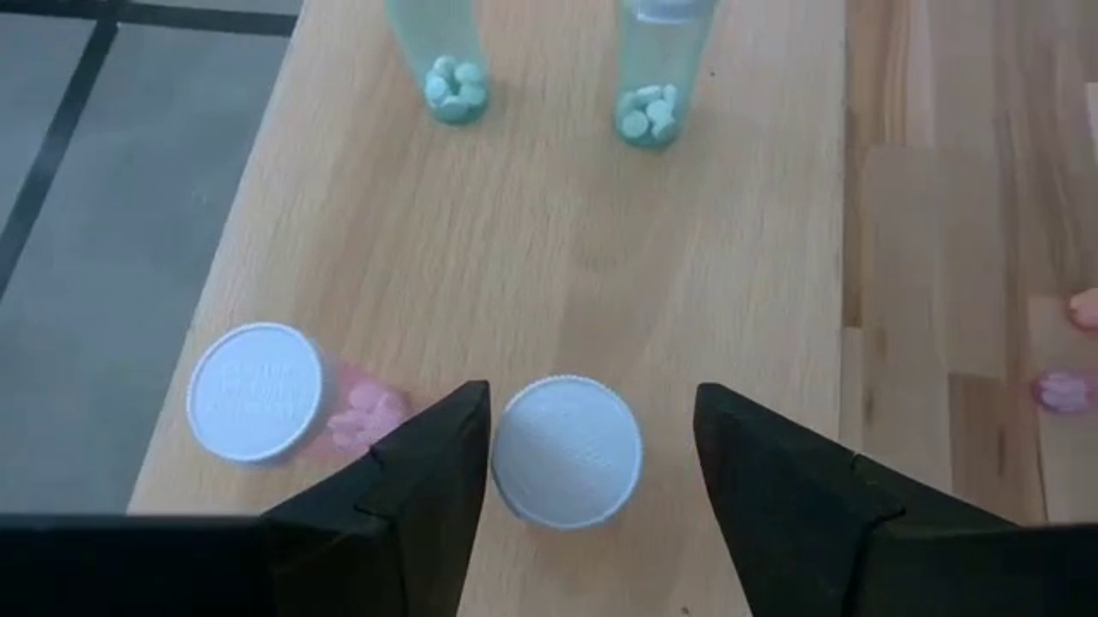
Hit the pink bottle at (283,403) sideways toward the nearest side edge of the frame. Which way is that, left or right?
Left.
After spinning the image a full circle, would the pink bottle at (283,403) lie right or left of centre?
Left.
